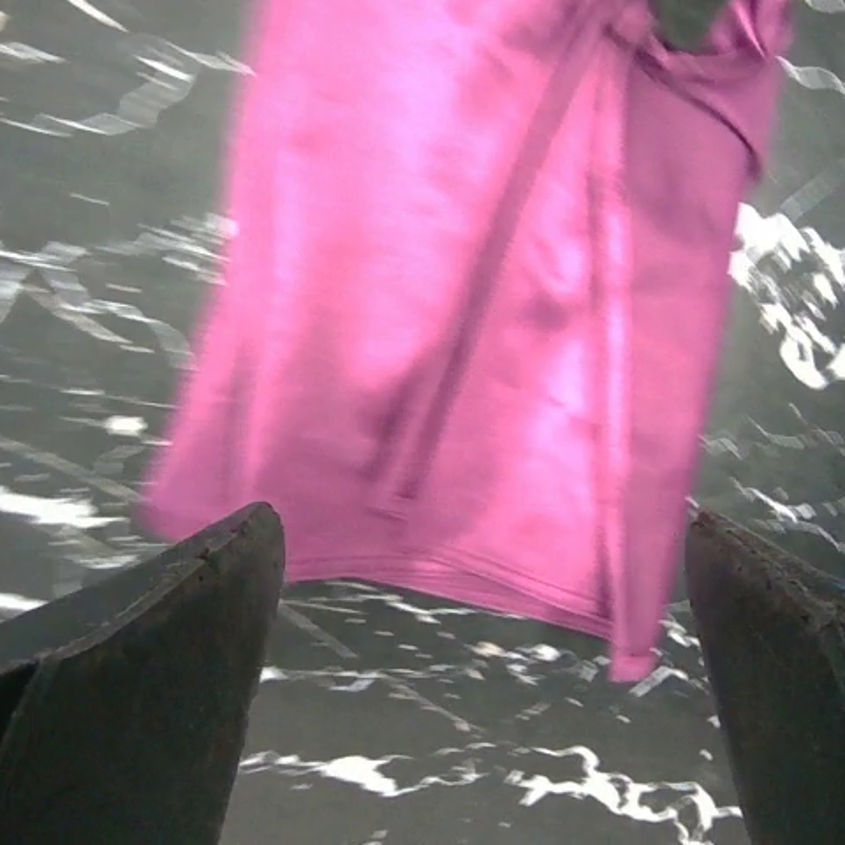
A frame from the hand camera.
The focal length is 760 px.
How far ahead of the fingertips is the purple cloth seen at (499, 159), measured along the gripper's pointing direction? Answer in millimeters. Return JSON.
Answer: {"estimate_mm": 158}
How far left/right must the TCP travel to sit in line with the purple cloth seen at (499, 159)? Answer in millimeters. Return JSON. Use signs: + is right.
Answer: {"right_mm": 4}
